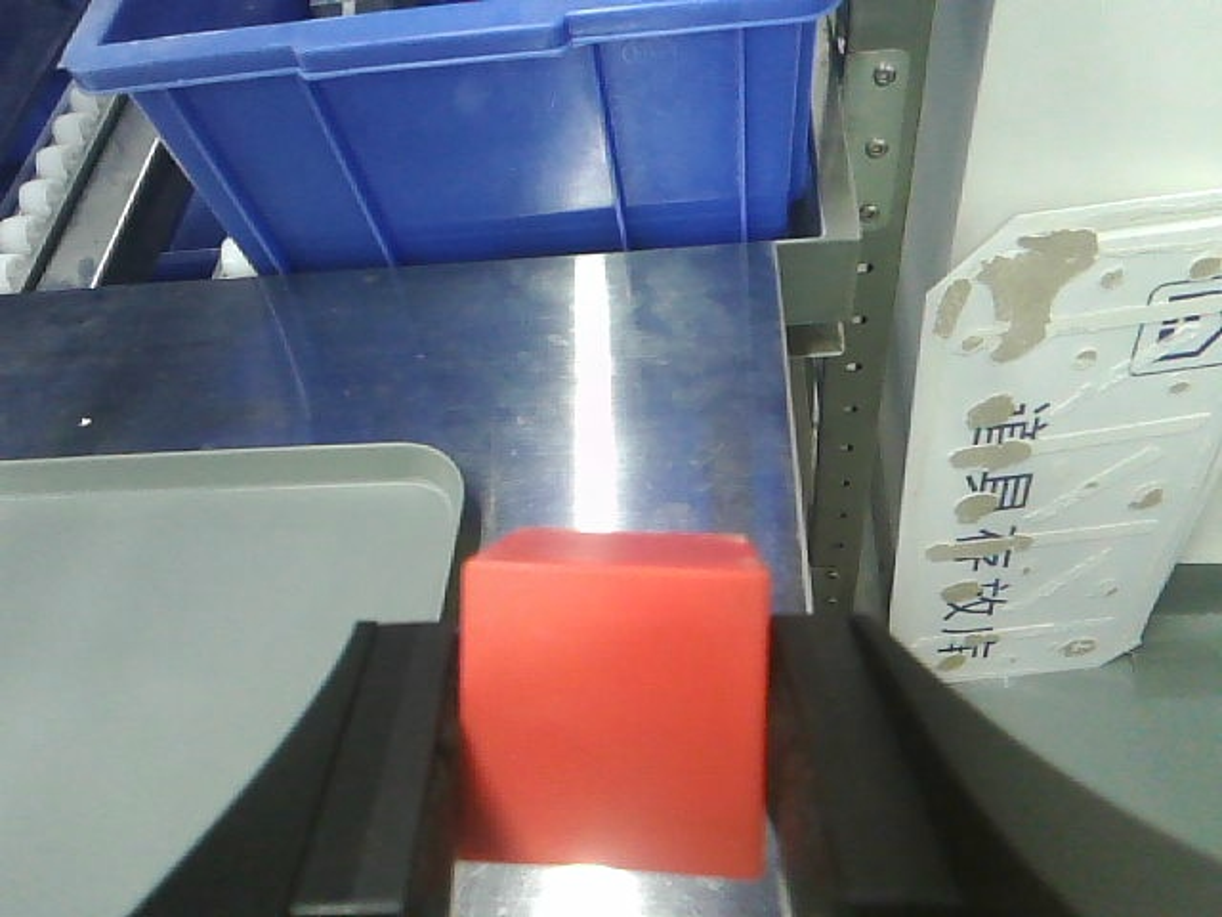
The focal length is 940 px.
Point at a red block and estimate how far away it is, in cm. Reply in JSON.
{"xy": [613, 650], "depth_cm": 10.1}
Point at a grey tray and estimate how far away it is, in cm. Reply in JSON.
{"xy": [184, 597], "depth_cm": 39.2}
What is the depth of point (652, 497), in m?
0.394
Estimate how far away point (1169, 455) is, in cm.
90.7
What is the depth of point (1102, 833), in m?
0.071
